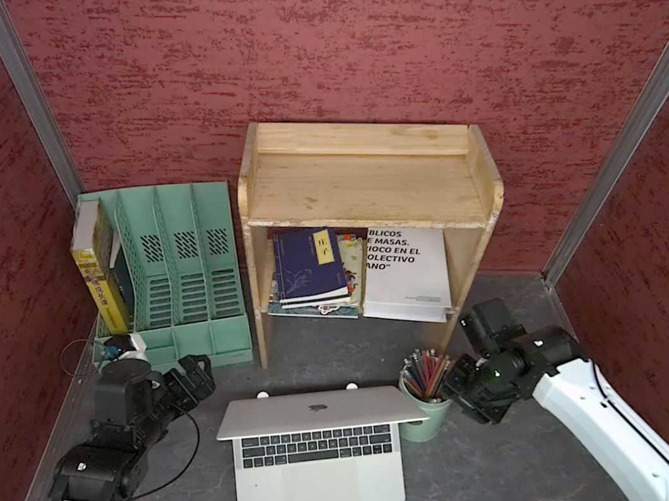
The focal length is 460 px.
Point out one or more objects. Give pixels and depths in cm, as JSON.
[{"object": "dark blue book", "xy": [309, 265], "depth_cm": 90.5}, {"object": "yellow book", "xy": [91, 245], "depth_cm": 90.9}]
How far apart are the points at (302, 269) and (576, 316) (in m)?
0.739
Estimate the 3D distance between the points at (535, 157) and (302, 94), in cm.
52.6
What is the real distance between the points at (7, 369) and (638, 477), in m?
0.965
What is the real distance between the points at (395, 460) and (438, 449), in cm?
13.2
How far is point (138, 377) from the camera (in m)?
0.538
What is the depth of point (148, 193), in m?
1.035
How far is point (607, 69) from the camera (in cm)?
86.5
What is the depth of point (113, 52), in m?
0.843
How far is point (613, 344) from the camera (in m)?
1.017
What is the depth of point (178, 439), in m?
0.931
